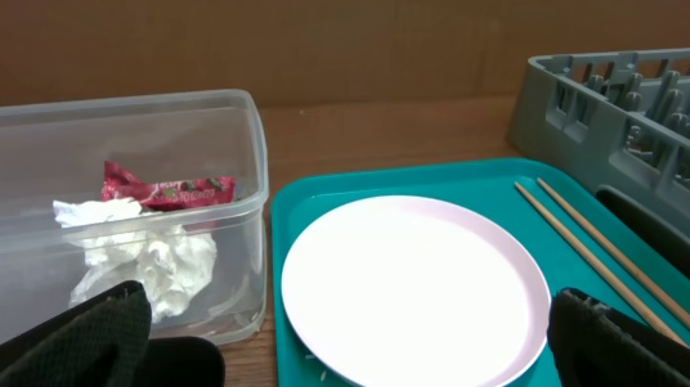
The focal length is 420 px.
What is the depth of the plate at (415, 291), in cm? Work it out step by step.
True size: about 18.2 cm
Edge pixels: (282, 291), (549, 291)
Size in pixels = 549 - 282 = 267 px
Distance = focal length * true size / size in pixels = 420 * 18.2 / 267 = 28.6 cm
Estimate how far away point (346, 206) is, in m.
0.359
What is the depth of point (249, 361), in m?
0.262
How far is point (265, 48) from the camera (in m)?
0.571
